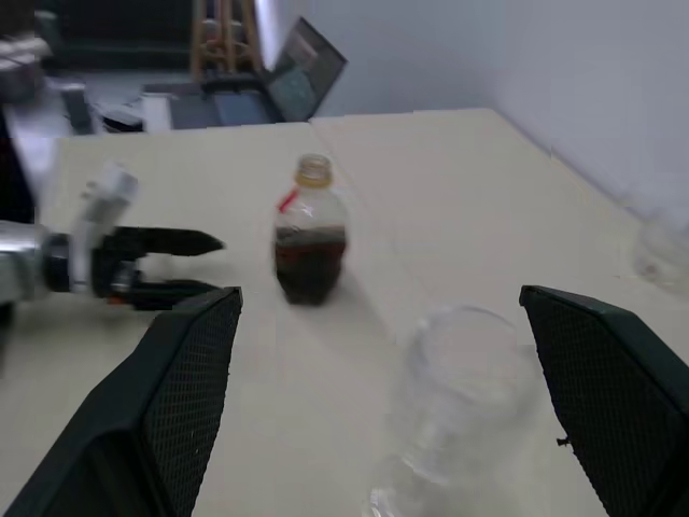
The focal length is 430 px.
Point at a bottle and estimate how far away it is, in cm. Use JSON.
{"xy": [309, 241], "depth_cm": 37.1}
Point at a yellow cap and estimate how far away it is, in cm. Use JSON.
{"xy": [314, 172], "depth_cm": 36.3}
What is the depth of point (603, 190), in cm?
66.2
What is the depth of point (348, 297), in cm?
43.2
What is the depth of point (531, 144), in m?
0.746
